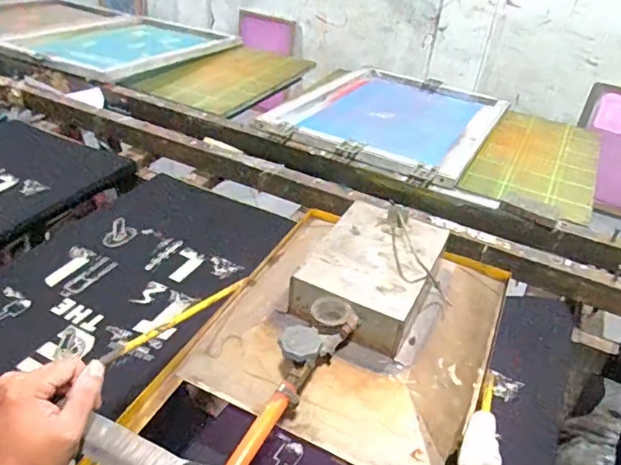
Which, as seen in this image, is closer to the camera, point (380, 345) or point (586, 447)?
point (380, 345)

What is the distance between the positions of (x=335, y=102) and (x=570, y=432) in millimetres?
1029

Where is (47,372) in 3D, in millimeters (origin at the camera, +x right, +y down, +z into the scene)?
(-213, 113, 419)

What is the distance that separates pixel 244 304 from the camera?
75.1 cm

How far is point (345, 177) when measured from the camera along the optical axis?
46.98 inches

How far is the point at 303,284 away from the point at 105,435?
287mm

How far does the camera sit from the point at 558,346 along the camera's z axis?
0.895 metres

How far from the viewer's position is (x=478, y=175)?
130.6 cm

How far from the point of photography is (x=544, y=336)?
91.4 centimetres

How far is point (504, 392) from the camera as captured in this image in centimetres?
74.6

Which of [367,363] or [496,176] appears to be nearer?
[367,363]

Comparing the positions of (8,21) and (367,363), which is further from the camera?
(8,21)

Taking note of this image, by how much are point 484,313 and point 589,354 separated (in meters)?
0.279

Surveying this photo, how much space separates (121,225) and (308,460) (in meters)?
0.594

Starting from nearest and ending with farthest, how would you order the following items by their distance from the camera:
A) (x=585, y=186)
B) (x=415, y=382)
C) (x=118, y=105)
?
(x=415, y=382) < (x=585, y=186) < (x=118, y=105)

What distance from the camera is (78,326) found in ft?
2.591

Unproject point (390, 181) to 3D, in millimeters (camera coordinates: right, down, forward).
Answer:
(179, -113, 1154)

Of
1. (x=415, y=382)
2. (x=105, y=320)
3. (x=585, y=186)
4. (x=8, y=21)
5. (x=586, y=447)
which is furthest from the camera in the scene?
(x=8, y=21)

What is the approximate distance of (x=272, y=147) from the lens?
1270 mm

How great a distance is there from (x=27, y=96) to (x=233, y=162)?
2.272 feet

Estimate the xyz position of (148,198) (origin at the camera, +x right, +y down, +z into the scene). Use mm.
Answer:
(-335, -71, 1076)

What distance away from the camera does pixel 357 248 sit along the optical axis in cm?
68.8

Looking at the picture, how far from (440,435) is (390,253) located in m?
0.228
